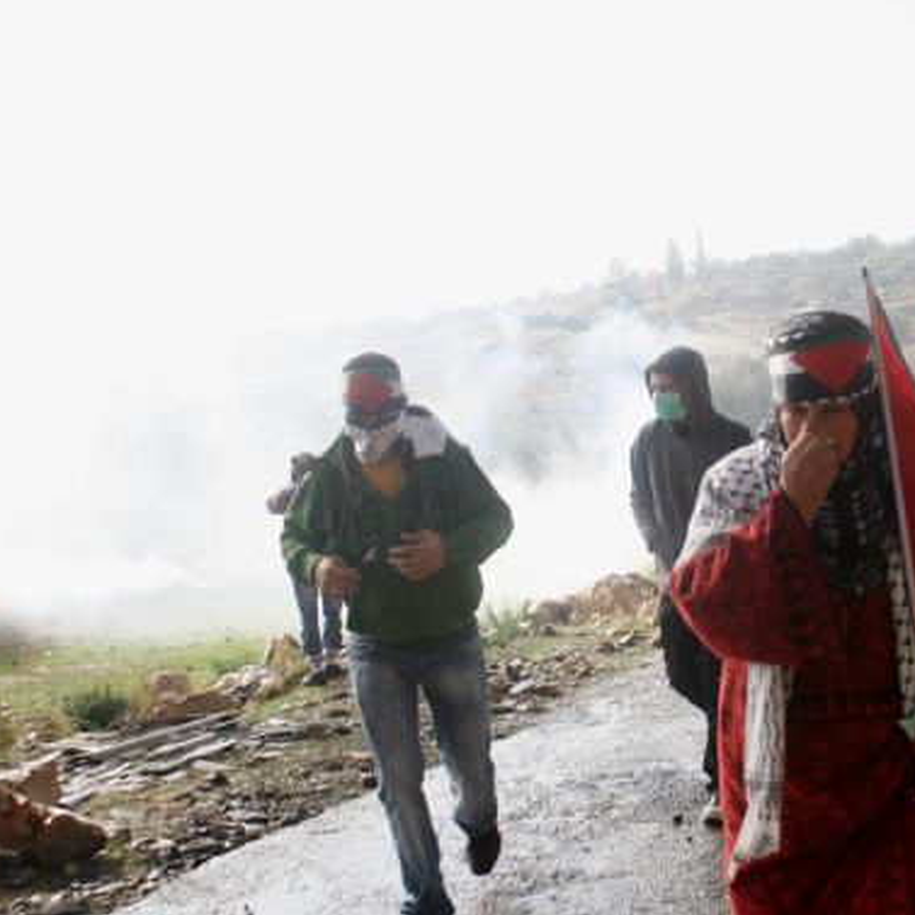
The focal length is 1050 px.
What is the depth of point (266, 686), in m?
9.160
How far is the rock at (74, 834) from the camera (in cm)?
517.6
